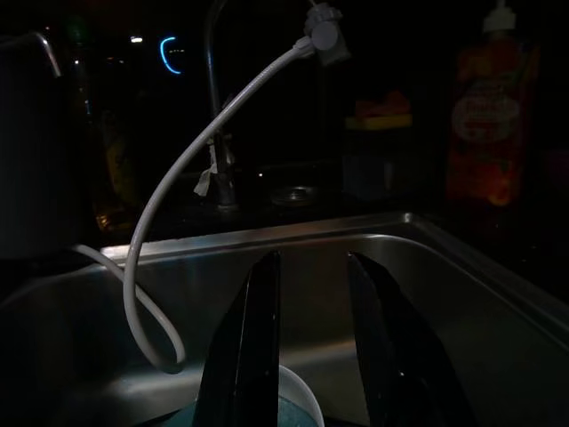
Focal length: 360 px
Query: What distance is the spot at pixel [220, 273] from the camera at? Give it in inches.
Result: About 18.8 in.
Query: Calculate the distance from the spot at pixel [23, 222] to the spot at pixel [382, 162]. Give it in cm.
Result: roughly 46.2 cm
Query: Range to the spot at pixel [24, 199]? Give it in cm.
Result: Roughly 40.4 cm from the viewpoint.
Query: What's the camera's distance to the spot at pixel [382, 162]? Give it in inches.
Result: Close to 20.4 in.
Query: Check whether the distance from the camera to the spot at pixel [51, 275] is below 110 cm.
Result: Yes.
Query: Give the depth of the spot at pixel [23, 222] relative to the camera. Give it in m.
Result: Close to 0.410 m.
